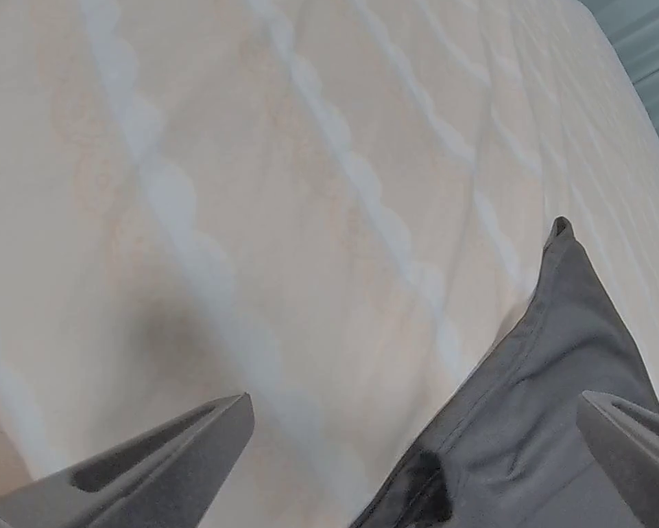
Can you tell me whether point (218, 431) or point (270, 441) is closer to the camera?
=> Point (218, 431) is closest.
What is the true 3D distance from point (218, 431) to point (295, 102)?
=> 129 millimeters or so.
From the camera, how far is point (182, 237)?
=> The camera is 118 millimeters from point (182, 237).
Point (300, 347): less than 200 millimeters from camera? True or false?
=> true
What's the camera depth reading for point (417, 244)?
=> It's roughly 163 millimeters from the lens.
is point (295, 102) closer than 60 millimeters to the camera
True or false?
=> false
the depth at point (346, 127)?
=> 161 millimeters from the camera.
